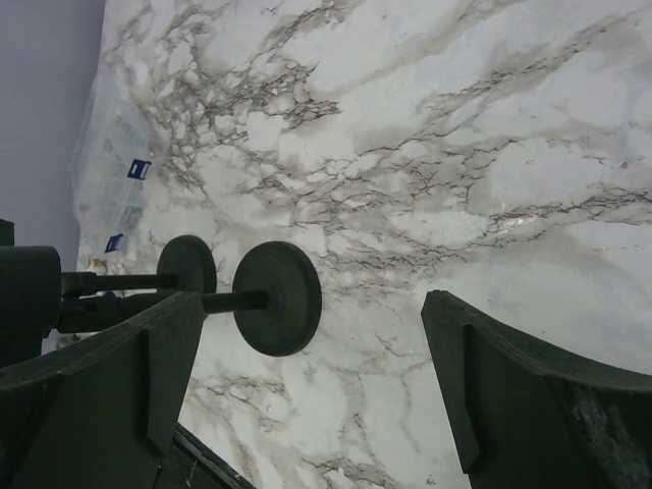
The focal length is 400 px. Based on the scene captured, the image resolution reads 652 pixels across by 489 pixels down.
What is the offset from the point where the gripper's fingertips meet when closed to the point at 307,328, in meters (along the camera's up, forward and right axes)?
(-0.052, 0.203, -0.013)

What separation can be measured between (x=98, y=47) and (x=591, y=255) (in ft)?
2.722

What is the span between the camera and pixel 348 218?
0.341m

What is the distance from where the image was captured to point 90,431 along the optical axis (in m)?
0.078

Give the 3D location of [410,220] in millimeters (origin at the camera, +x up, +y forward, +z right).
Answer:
(20, 305, 62)

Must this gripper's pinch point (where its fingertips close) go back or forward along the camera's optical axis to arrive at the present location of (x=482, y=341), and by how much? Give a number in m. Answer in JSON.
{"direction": "back", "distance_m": 0.056}

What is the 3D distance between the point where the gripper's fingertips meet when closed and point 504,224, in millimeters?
170

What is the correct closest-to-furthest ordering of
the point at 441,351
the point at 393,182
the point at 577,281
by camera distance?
the point at 441,351, the point at 577,281, the point at 393,182

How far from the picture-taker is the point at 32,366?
0.265 ft

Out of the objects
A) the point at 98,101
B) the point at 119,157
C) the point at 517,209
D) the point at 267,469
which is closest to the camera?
the point at 517,209

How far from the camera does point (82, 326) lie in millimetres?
251

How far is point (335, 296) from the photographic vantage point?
0.347m

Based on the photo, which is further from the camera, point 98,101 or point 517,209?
point 98,101

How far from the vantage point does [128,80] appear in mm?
605

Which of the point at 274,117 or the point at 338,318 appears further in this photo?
the point at 274,117

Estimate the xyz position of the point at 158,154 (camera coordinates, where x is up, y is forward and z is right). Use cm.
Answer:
(12.6, 54.2, -23.2)

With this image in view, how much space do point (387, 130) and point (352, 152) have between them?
3.6cm

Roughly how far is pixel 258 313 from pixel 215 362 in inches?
4.40

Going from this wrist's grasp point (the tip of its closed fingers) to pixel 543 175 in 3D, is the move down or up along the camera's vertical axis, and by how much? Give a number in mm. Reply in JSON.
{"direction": "up", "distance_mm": 64}

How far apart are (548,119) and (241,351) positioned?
13.60 inches

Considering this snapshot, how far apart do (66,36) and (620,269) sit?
850 mm

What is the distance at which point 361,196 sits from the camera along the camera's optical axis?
0.334 metres

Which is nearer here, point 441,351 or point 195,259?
point 441,351

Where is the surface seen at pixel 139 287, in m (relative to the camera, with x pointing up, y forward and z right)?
(-0.045, 0.435, -0.207)

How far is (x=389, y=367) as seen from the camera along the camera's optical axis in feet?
1.024

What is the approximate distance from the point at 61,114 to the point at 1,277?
2.106 ft

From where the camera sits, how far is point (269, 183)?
403 mm
